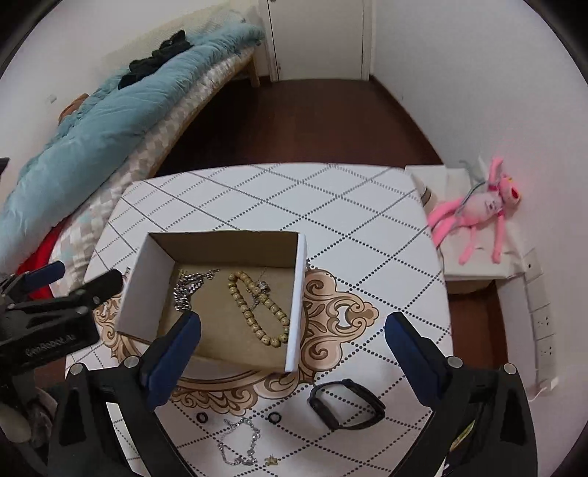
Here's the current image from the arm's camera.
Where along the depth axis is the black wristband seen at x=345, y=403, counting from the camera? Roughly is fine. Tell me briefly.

181 millimetres, roughly.

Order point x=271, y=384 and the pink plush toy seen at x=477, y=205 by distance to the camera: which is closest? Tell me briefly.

Point x=271, y=384 sits closer.

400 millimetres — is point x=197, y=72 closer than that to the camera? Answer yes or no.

No

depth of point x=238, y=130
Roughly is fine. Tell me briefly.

Estimated at 1240 millimetres.

